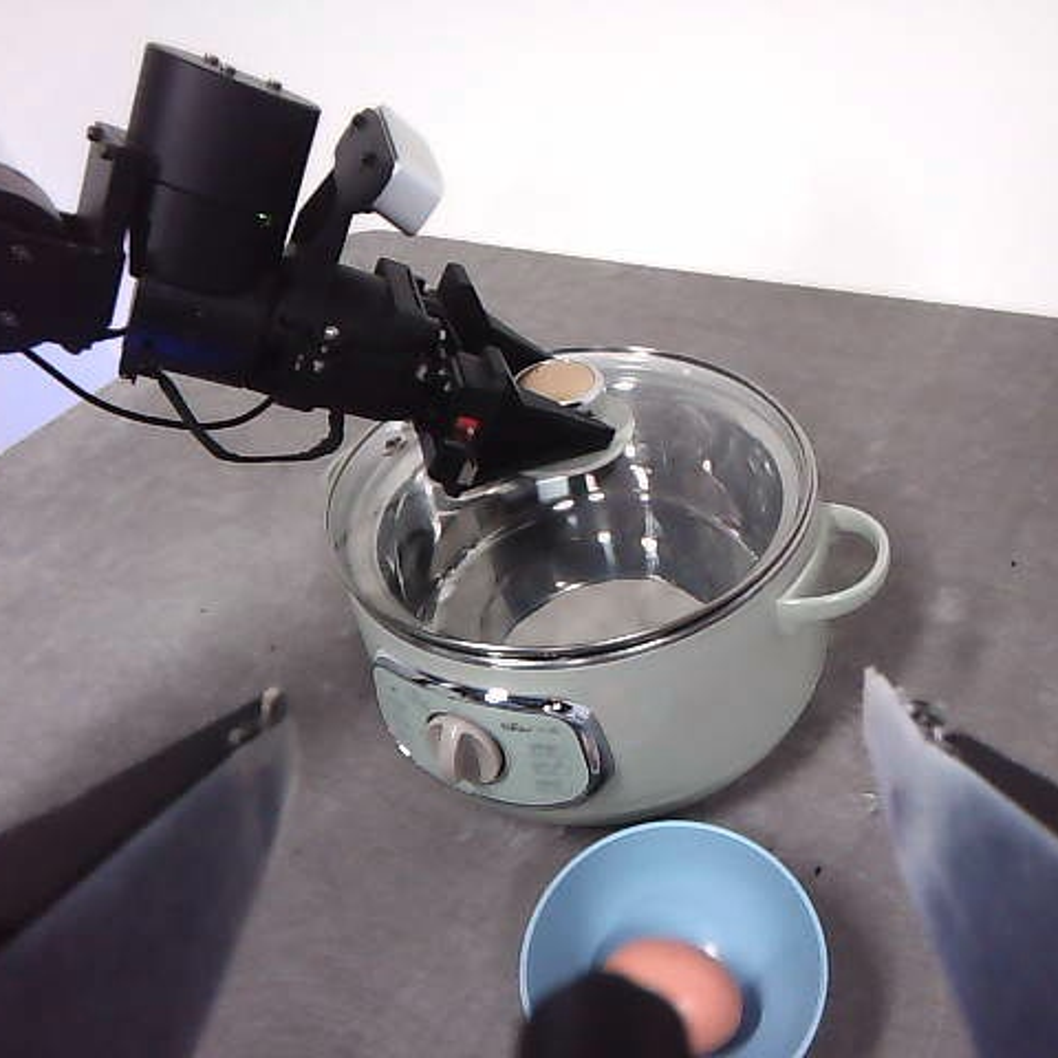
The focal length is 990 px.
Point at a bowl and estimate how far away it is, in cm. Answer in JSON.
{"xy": [695, 882], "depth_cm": 43.9}
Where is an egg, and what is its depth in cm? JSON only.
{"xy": [675, 970], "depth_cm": 39.8}
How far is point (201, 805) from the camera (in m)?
0.102
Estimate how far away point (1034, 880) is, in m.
0.095
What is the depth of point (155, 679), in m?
0.625
